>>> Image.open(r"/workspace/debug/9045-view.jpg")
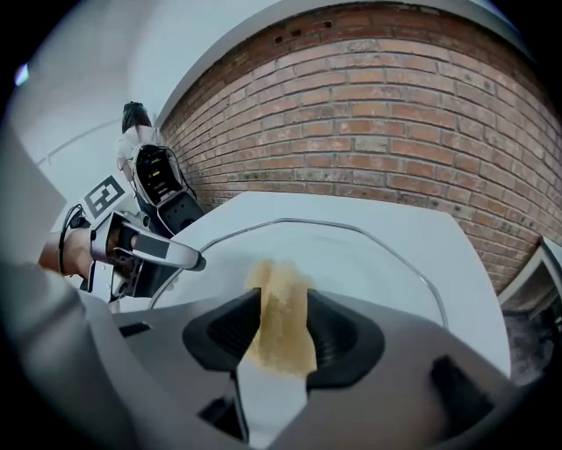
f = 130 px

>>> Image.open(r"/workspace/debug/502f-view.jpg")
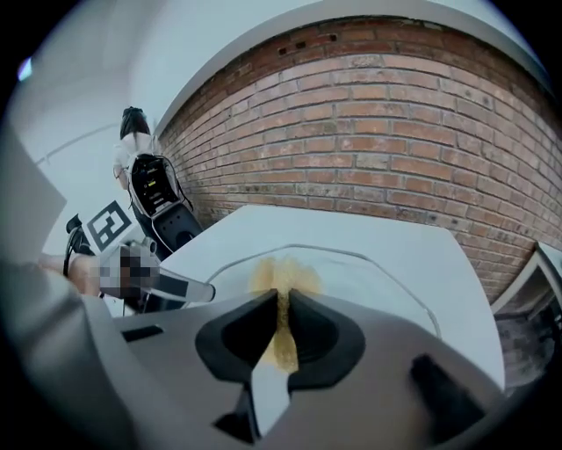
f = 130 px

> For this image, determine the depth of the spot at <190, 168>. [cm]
96.4
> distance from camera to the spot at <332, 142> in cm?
42.0
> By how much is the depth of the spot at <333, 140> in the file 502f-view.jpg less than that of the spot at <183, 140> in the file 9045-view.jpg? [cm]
44.9
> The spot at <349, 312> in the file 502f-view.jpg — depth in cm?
6.8
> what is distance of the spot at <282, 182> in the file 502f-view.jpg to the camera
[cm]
60.8
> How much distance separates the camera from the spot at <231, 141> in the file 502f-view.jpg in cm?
62.7
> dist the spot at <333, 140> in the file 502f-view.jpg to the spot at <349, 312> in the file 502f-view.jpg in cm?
52.0
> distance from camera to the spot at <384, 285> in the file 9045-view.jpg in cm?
16.7
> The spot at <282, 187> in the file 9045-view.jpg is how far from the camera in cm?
64.9
